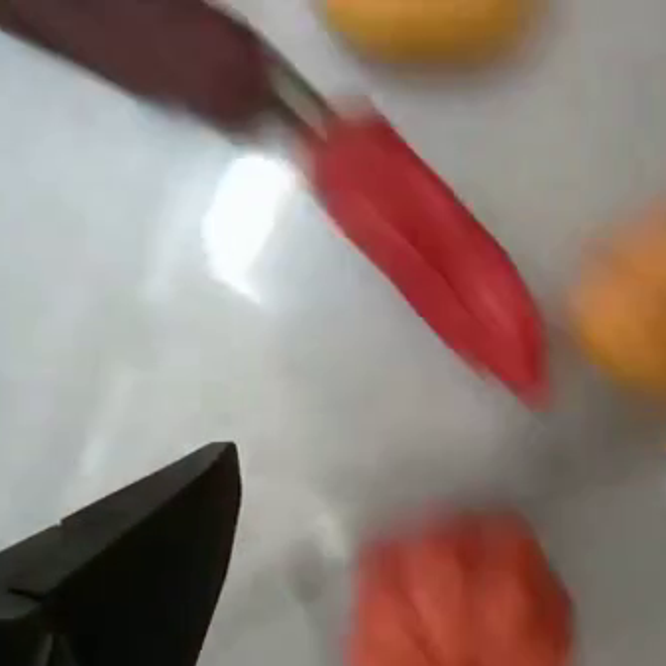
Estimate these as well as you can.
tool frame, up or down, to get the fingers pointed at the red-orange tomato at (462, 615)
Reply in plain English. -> It's down in the gripper's frame.
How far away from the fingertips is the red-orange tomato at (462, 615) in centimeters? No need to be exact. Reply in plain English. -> Estimated at 13 centimetres.
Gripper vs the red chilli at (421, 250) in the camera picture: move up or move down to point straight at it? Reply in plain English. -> The answer is up.
